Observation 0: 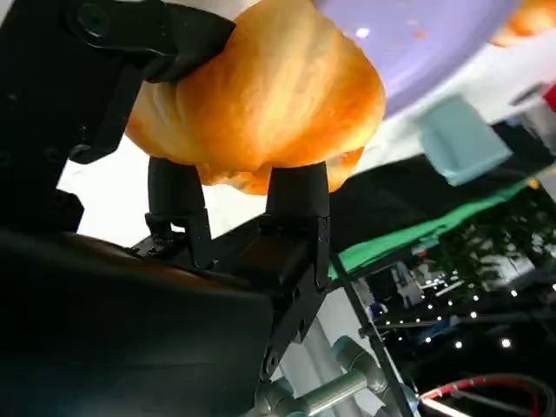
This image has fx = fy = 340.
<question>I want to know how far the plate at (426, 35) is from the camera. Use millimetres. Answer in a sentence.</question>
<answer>From the viewpoint of this photo, the plate at (426, 35) is 269 mm away.</answer>
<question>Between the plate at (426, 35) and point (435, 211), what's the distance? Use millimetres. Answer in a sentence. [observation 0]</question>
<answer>A straight line from the plate at (426, 35) to point (435, 211) would be 715 mm long.</answer>
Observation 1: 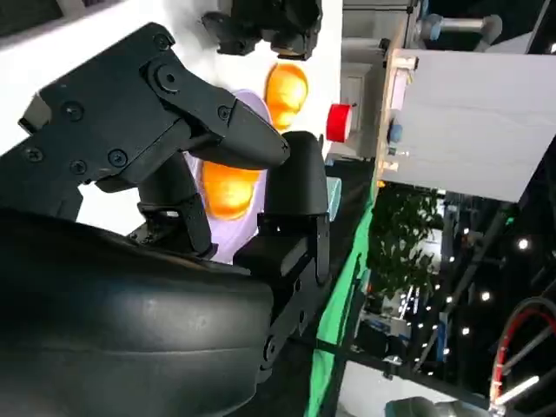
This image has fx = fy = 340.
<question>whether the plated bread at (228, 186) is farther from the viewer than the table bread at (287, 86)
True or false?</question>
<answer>False</answer>
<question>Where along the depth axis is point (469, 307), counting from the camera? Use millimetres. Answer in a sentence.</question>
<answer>Relative to the camera, point (469, 307) sits at a depth of 4881 mm.</answer>
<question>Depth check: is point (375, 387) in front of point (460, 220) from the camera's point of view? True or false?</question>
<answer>True</answer>
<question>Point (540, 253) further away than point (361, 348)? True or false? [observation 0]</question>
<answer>True</answer>
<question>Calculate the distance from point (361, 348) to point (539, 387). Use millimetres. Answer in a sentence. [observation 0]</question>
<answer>As the crow flies, point (361, 348) to point (539, 387) is 3843 mm.</answer>
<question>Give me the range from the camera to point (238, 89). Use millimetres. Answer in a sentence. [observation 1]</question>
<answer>The camera is separated from point (238, 89) by 395 mm.</answer>
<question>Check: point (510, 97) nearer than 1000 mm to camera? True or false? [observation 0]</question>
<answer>True</answer>
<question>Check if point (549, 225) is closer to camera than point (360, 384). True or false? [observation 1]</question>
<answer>False</answer>
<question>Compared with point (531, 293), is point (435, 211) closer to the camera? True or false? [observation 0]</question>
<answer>True</answer>
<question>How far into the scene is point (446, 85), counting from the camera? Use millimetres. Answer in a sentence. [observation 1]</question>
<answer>The range from the camera to point (446, 85) is 2184 mm.</answer>
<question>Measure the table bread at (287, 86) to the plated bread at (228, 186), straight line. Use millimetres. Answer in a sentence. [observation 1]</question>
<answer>As the crow flies, the table bread at (287, 86) to the plated bread at (228, 186) is 190 mm.</answer>
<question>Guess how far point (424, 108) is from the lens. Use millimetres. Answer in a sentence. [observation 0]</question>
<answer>The photo places point (424, 108) at a depth of 450 mm.</answer>
